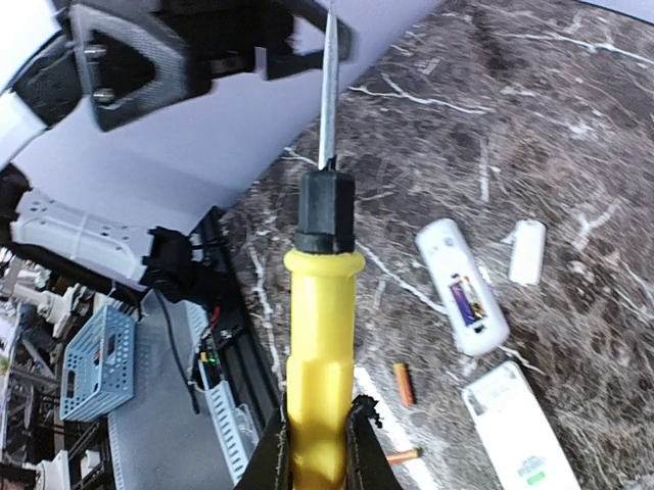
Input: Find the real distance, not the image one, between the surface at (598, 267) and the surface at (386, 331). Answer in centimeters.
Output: ~21.9 centimeters
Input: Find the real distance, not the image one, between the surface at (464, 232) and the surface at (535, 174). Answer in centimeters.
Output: ~10.2 centimeters
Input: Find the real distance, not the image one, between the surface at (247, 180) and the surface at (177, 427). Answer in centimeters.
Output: ~47.7 centimeters
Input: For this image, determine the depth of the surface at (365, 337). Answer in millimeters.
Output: ~362 millimeters
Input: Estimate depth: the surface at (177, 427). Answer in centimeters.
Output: ~47.9 centimeters
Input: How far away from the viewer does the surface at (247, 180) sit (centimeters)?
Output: ~68.4 centimeters
